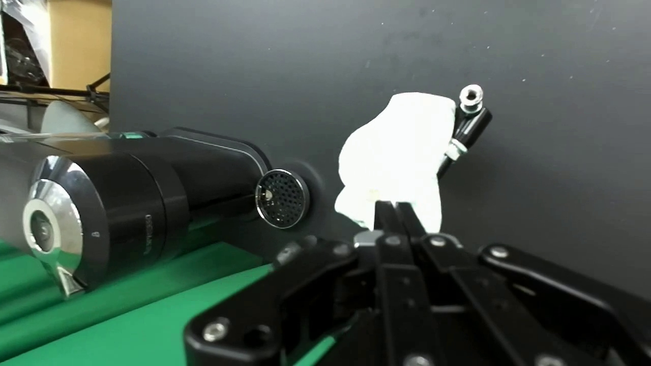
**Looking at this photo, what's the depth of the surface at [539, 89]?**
about 423 mm

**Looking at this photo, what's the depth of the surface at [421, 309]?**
about 87 mm

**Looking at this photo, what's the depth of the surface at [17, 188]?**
about 402 mm

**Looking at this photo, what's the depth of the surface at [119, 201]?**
about 349 mm

